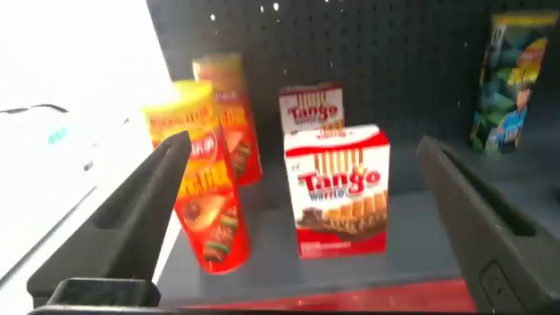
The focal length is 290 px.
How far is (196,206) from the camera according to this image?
0.299 meters

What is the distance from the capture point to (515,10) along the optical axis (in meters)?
0.457

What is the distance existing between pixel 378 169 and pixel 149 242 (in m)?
0.233

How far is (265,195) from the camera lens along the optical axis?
0.461 meters

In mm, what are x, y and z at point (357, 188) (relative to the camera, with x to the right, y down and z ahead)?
(77, 31, 287)

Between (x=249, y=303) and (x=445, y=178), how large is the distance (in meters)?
0.257

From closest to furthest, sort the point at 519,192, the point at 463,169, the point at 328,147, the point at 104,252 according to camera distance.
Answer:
the point at 104,252
the point at 463,169
the point at 328,147
the point at 519,192

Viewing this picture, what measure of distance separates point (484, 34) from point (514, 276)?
0.537m

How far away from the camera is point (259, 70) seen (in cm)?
48.8

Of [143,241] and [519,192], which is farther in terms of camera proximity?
[519,192]

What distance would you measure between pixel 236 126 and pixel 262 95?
86 mm

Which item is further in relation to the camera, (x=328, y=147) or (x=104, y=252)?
(x=328, y=147)

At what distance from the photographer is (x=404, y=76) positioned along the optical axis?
495 mm

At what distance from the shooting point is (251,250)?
13.98 inches

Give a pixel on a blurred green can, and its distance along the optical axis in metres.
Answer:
[507, 86], 0.425 metres

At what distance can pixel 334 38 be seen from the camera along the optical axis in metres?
0.467

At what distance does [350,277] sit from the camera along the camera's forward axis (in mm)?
303

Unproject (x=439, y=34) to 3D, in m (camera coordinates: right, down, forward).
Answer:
(0.259, -0.199, 0.469)
